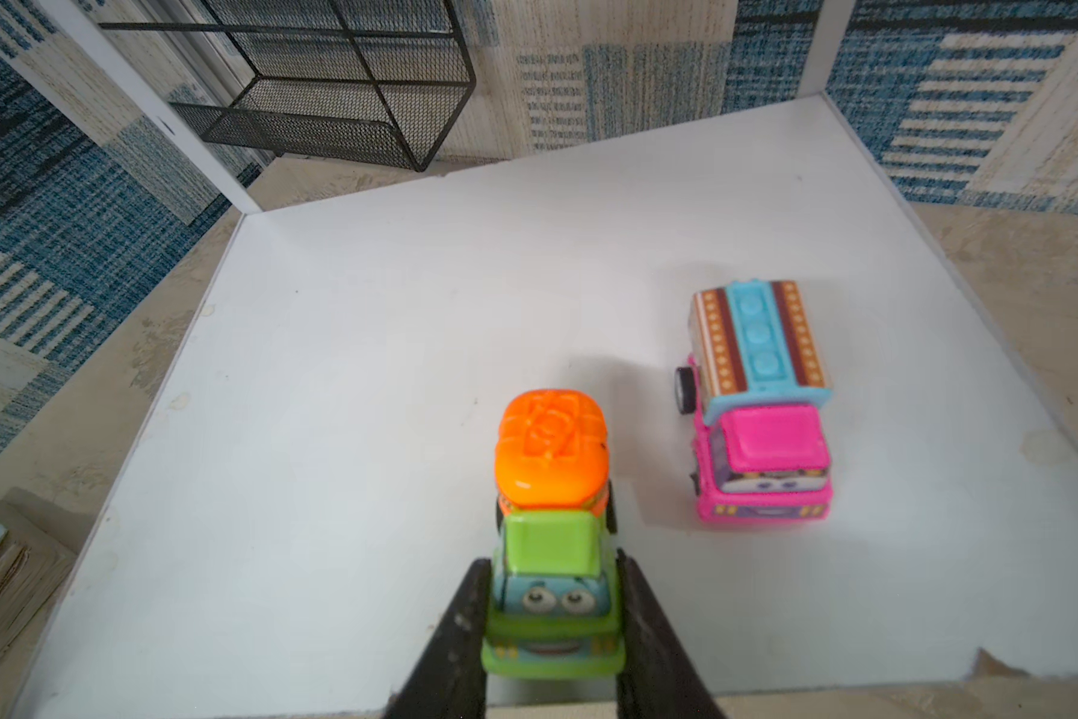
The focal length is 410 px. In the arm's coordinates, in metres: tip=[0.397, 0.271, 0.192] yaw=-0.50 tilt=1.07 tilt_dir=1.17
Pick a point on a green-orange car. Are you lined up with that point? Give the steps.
Green-orange car: at (548, 476)
Spot straight below the gripper: (548, 588)
Error right in the picture ≈ 0.005 m
Error up in the picture ≈ 0.016 m
Picture right, in the arm's axes = (cos(yaw), sin(yaw)) = (cos(-0.50), sin(-0.50)) = (0.878, -0.479)
Picture up, in the arm's axes = (-sin(yaw), cos(yaw)) = (0.479, 0.878)
Move = error right × picture right + error up × picture up = 0.005 × (0.878, -0.479) + 0.016 × (0.479, 0.878) = (0.012, 0.012) m
Target = tip + move = (0.397, 0.271) + (0.012, 0.012) = (0.409, 0.283) m
Length of the move = √(0.012² + 0.012²) = 0.017 m
Lined up (within 0.02 m)? 0.017 < 0.02, so yes
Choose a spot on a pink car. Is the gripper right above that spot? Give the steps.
Pink car: at (760, 413)
Spot straight below the gripper: (548, 588)
Error right in the picture ≈ 0.050 m
Error up in the picture ≈ 0.027 m
Picture right, in the arm's axes = (cos(yaw), sin(yaw)) = (cos(-0.50), sin(-0.50)) = (0.878, -0.479)
Picture up, in the arm's axes = (-sin(yaw), cos(yaw)) = (0.479, 0.878)
Move = error right × picture right + error up × picture up = 0.050 × (0.878, -0.479) + 0.027 × (0.479, 0.878) = (0.057, 0.000) m
Target = tip + move = (0.397, 0.271) + (0.057, 0.000) = (0.454, 0.271) m
Length of the move = √(0.057² + 0.000²) = 0.057 m
Lined up (within 0.02 m)? 0.057 ≥ 0.02, so no
